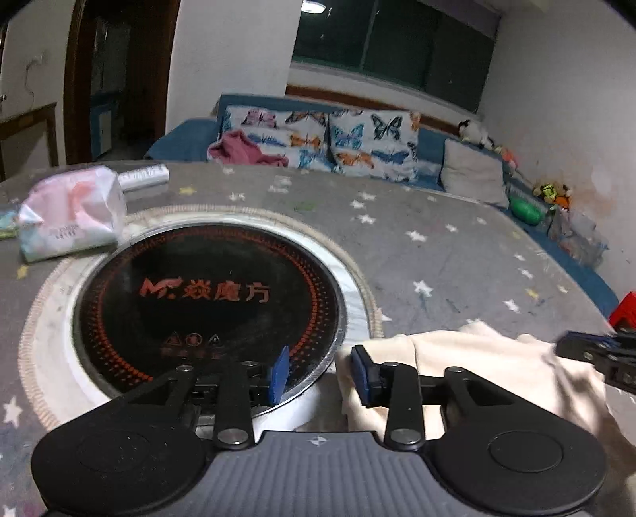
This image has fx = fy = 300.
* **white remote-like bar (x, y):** (145, 179)
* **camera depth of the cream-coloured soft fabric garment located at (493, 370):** 17.4 cm
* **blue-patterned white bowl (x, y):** not visible
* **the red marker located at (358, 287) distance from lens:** not in the image
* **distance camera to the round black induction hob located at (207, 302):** 22.3 cm
